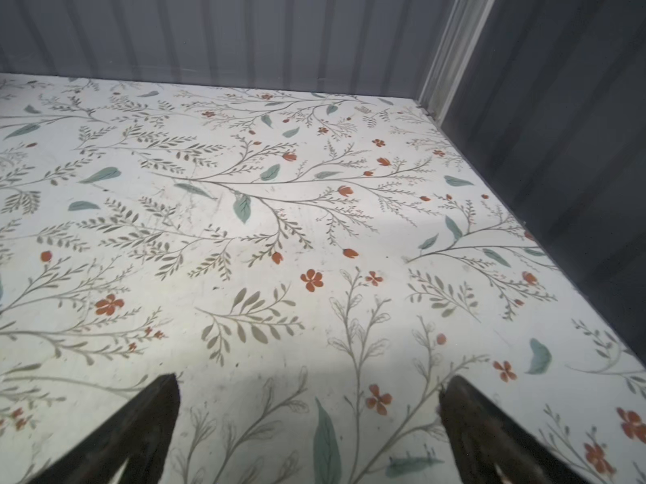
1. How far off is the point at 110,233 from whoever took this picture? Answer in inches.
Estimated at 7.7 in.
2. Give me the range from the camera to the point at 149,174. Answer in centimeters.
I'd say 24.3 cm.
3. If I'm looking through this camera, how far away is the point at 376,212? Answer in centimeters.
Roughly 25.1 cm.
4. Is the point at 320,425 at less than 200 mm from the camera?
yes
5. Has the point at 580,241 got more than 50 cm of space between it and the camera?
no
